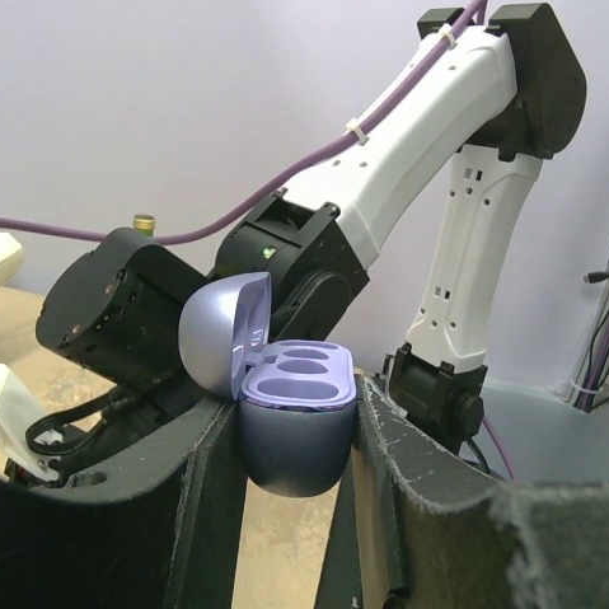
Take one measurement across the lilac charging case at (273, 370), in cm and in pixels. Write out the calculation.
Actual size ≈ 5.4 cm
Edge pixels: (220, 280), (338, 479)
Size in pixels = √((338 − 220)² + (479 − 280)²) = 231 px
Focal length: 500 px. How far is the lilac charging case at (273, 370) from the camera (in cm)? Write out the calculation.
Distance from the camera = focal length × actual size / size in pixels = 500 × 5.4 / 231 = 11.7 cm
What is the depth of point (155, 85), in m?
0.737
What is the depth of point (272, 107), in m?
0.720
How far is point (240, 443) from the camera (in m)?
0.116
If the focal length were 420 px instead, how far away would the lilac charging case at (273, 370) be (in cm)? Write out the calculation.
Distance from the camera = focal length × actual size / size in pixels = 420 × 5.4 / 231 = 9.8 cm
